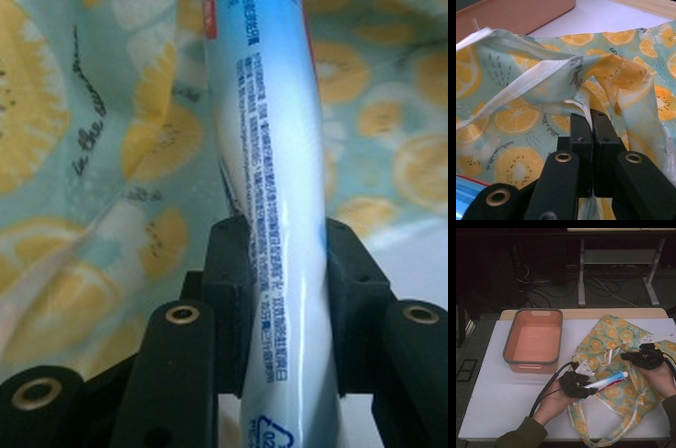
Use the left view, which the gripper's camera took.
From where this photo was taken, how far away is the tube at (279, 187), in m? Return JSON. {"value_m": 0.084}
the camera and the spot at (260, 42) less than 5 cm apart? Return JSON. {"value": false}
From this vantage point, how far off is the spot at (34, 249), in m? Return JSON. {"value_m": 0.154}
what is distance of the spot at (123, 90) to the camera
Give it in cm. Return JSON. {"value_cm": 19.0}
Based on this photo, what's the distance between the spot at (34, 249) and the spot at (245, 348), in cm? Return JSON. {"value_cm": 10.6}
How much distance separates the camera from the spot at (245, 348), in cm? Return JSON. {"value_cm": 8.0}
